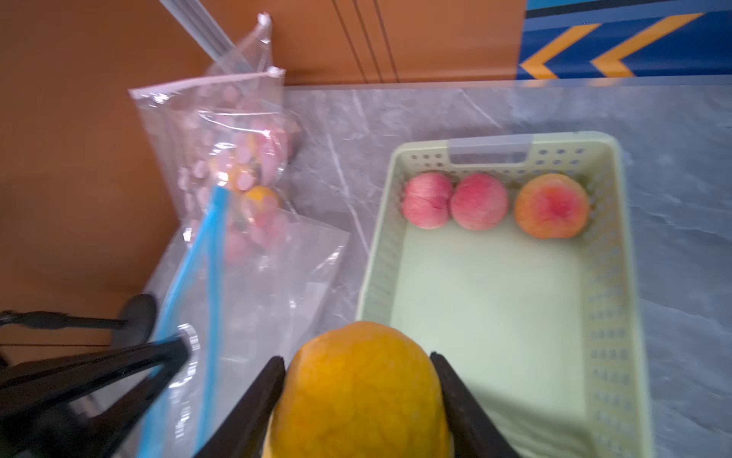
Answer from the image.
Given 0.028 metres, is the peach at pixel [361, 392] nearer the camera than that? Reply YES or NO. NO
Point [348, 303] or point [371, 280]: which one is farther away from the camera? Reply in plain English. I'd go with point [348, 303].
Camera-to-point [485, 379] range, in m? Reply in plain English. It's roughly 0.265 metres from the lens.
